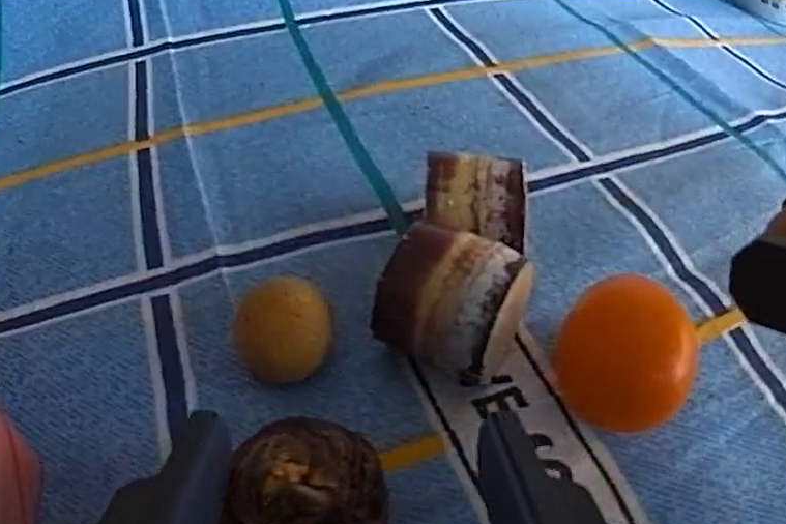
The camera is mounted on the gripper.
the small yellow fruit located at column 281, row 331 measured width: 0.025 meters
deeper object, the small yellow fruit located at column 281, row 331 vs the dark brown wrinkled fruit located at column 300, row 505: the small yellow fruit
